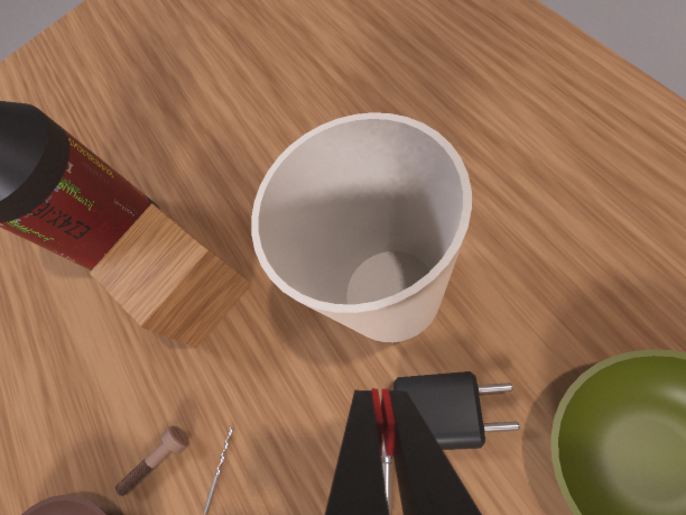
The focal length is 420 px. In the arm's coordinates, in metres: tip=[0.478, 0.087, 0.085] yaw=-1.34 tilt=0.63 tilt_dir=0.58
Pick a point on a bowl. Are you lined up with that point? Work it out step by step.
Bowl: at (660, 466)
Where the gripper would land, going straight down: (412, 421)
Offset right in the picture ≈ 0.112 m
Offset up in the picture ≈ -0.018 m
Picture right, in the arm's axes = (cos(yaw), sin(yaw)) = (cos(-1.34), sin(-1.34)) = (0.229, -0.973)
Picture up, in the arm's axes = (-sin(yaw), cos(yaw)) = (0.973, 0.229)
Move = offset right × picture right + offset up × picture up = 0.112 × (0.229, -0.973) + (-0.018) × (0.973, 0.229) = (0.008, -0.113) m
Goal = tip + move = (0.478, 0.087) + (0.008, -0.113) = (0.486, -0.026) m
Length of the move = √(0.008² + (-0.113)²) = 0.113 m
Lined up (within 0.02 m)? 0.113 ≥ 0.02, so no
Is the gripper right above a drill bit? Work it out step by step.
Drill bit: at (216, 475)
Where the gripper would land, going straight down: (412, 421)
Offset right in the picture ≈ -0.114 m
Offset up in the picture ≈ -0.030 m
Picture right, in the arm's axes = (cos(yaw), sin(yaw)) = (cos(-1.34), sin(-1.34)) = (0.229, -0.973)
Picture up, in the arm's axes = (-sin(yaw), cos(yaw)) = (0.973, 0.229)
Move = offset right × picture right + offset up × picture up = -0.114 × (0.229, -0.973) + (-0.030) × (0.973, 0.229) = (-0.055, 0.104) m
Goal = tip + move = (0.478, 0.087) + (-0.055, 0.104) = (0.423, 0.191) m
Length of the move = √((-0.055)² + 0.104²) = 0.118 m
Lined up (within 0.02 m)? 0.118 ≥ 0.02, so no
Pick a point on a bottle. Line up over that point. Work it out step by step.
Bottle: at (34, 178)
Where the gripper would land, going straight down: (412, 421)
Offset right in the picture ≈ -0.184 m
Offset up in the picture ≈ 0.117 m
Picture right, in the arm's axes = (cos(yaw), sin(yaw)) = (cos(-1.34), sin(-1.34)) = (0.229, -0.973)
Picture up, in the arm's axes = (-sin(yaw), cos(yaw)) = (0.973, 0.229)
Move = offset right × picture right + offset up × picture up = -0.184 × (0.229, -0.973) + 0.117 × (0.973, 0.229) = (0.072, 0.206) m
Goal = tip + move = (0.478, 0.087) + (0.072, 0.206) = (0.550, 0.293) m
Length of the move = √(0.072² + 0.206²) = 0.218 m
Lined up before moving (within 0.02 m)? 0.218 ≥ 0.02, so no
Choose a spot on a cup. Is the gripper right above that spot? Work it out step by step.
Cup: at (364, 222)
Where the gripper would land, going straight down: (412, 421)
Offset right in the picture ≈ -0.021 m
Offset up in the picture ≈ 0.104 m
Picture right, in the arm's axes = (cos(yaw), sin(yaw)) = (cos(-1.34), sin(-1.34)) = (0.229, -0.973)
Picture up, in the arm's axes = (-sin(yaw), cos(yaw)) = (0.973, 0.229)
Move = offset right × picture right + offset up × picture up = -0.021 × (0.229, -0.973) + 0.104 × (0.973, 0.229) = (0.096, 0.044) m
Goal = tip + move = (0.478, 0.087) + (0.096, 0.044) = (0.574, 0.131) m
Length of the move = √(0.096² + 0.044²) = 0.106 m
Lined up (within 0.02 m)? 0.106 ≥ 0.02, so no
